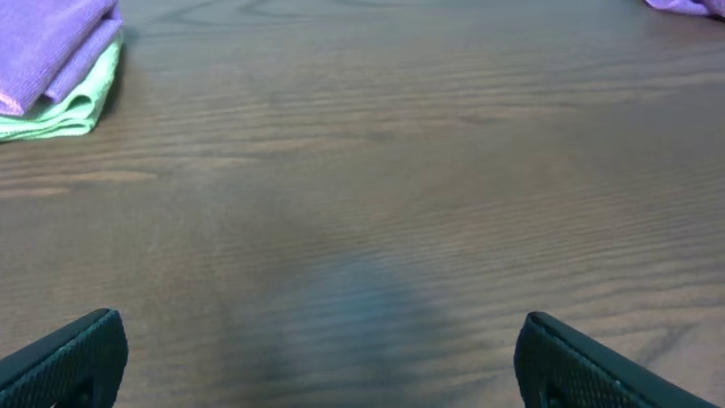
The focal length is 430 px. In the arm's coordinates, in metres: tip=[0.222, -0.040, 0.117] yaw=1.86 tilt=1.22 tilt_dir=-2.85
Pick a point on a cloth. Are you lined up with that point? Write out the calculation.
Cloth: at (8, 48)
Where the gripper would land if lowered straight down: below the picture
Error right in the picture ≈ -0.240 m
Error up in the picture ≈ 0.257 m
Picture right, in the arm's axes = (cos(yaw), sin(yaw)) = (cos(1.86), sin(1.86)) = (-0.285, 0.958)
Picture up, in the arm's axes = (-sin(yaw), cos(yaw)) = (-0.958, -0.285)
Move = error right × picture right + error up × picture up = -0.240 × (-0.285, 0.958) + 0.257 × (-0.958, -0.285) = (-0.178, -0.303) m
Goal = tip + move = (0.222, -0.040) + (-0.178, -0.303) = (0.044, -0.343) m
Length of the move = √((-0.178)² + (-0.303)²) = 0.351 m
Lined up (within 0.02 m)? 0.351 ≥ 0.02, so no
